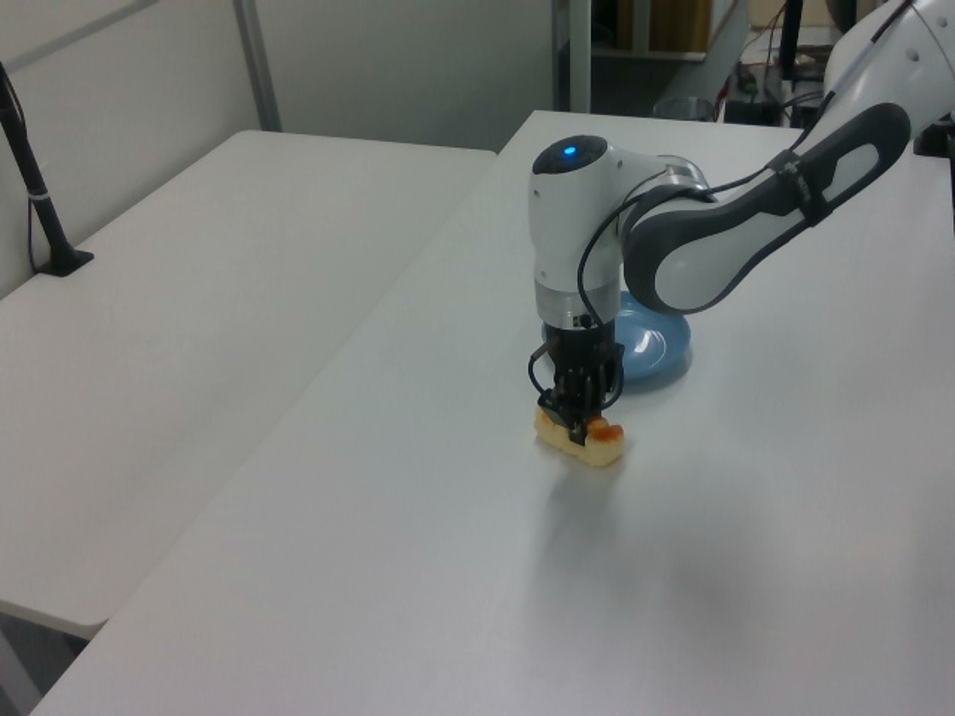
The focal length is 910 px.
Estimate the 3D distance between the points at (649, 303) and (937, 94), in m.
0.287
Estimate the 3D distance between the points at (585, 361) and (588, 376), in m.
0.035
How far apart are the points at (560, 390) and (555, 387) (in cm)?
0.6
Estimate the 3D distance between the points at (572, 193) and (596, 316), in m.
0.140
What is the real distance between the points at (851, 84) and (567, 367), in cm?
37.6
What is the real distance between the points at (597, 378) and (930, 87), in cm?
42.7
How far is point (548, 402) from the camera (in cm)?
96.0
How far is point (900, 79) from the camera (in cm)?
73.6
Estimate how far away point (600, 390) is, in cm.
101.4
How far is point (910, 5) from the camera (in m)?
0.745
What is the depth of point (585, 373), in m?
0.975
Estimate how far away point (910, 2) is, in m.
0.746
